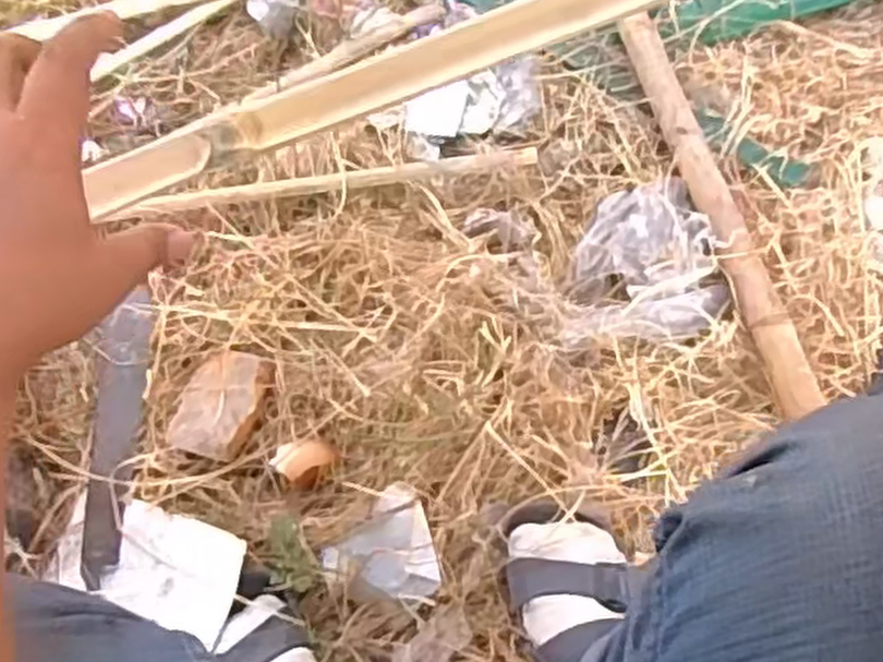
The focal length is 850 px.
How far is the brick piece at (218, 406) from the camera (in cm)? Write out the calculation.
Edges: (243, 352), (198, 456)
True size ≈ 10.3 cm
Apparent size = √((243 - 198)² + (456 - 352)²) = 113 px
Distance = focal length × true size / apparent size = 850 × 10.3 / 113 = 77.5 cm
